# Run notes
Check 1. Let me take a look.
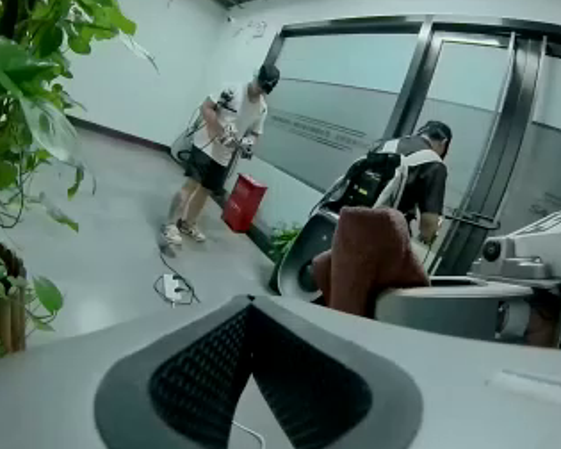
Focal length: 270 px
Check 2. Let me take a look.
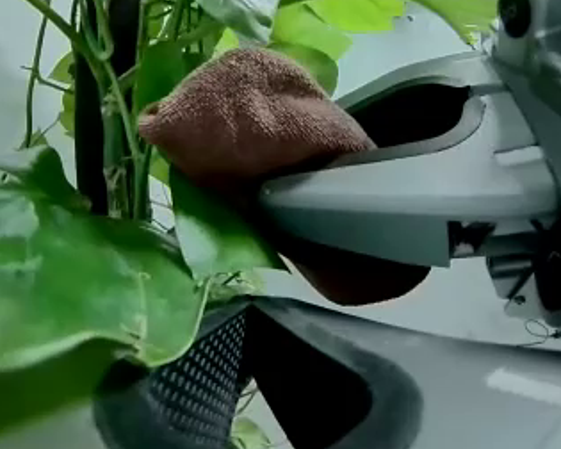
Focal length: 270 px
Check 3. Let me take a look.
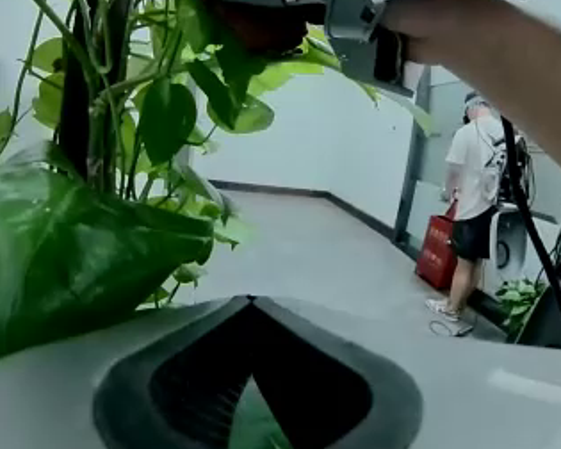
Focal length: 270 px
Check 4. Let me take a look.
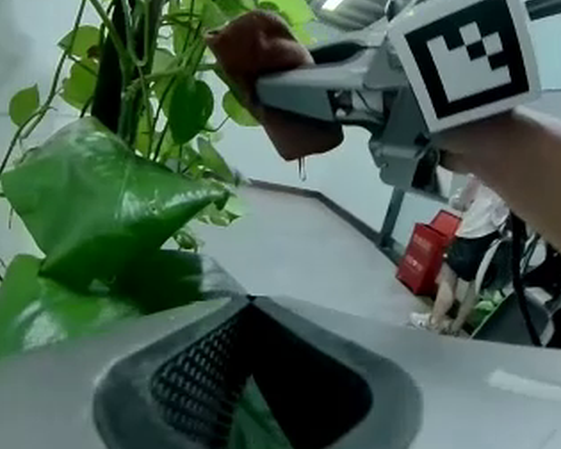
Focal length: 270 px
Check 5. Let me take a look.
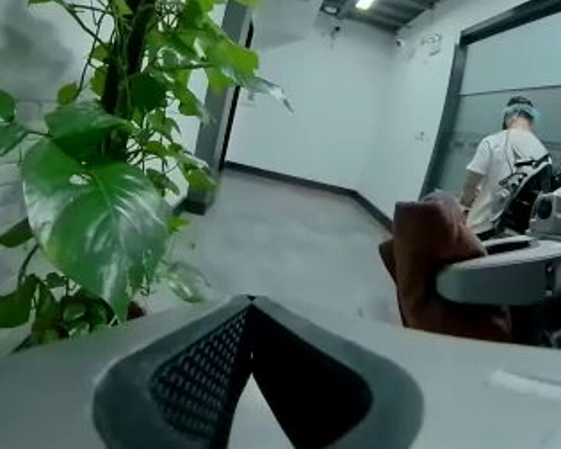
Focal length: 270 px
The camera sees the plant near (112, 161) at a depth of 0.4 m.
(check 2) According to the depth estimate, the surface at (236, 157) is 0.1 m from the camera.
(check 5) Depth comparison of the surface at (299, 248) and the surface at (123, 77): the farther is the surface at (299, 248).
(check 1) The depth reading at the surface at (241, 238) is 2.9 m.
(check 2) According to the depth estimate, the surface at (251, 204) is 0.1 m from the camera.
